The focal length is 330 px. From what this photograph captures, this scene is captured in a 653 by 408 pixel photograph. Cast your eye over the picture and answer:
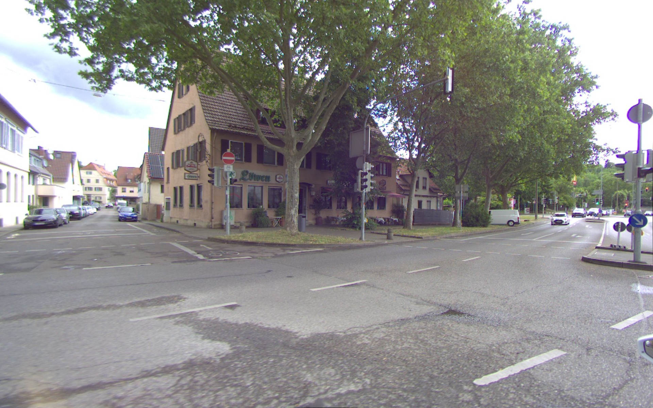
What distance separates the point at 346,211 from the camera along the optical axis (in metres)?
25.0

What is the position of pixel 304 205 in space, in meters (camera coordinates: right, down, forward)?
(-1.99, -0.06, 27.42)

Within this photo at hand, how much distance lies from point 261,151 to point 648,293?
22232 mm

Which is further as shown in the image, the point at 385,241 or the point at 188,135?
the point at 188,135

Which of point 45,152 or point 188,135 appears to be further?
point 45,152

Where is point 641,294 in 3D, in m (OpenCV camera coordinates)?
(5.80, 1.57, 6.23)

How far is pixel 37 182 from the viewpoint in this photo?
1662 inches

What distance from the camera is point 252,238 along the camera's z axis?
1390 centimetres

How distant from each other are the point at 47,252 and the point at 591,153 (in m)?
40.9

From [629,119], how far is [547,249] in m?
4.89

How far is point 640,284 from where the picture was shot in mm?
7157

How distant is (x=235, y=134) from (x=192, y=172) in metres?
3.98

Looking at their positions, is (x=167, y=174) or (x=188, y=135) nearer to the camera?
(x=188, y=135)

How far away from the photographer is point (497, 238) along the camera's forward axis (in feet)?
57.3

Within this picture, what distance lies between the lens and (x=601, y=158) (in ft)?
104

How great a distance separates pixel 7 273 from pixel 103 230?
12.7 meters

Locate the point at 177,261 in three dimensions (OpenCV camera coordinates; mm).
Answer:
(-4162, 1466, 9196)

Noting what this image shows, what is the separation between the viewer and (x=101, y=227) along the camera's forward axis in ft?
66.2

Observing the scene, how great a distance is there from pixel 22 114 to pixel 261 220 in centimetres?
2054

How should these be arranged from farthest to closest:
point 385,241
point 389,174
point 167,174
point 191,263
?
point 389,174 → point 167,174 → point 385,241 → point 191,263

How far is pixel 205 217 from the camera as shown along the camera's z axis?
22.8 m

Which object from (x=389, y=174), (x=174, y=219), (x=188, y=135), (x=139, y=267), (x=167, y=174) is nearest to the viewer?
(x=139, y=267)

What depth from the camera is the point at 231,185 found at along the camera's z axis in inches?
926
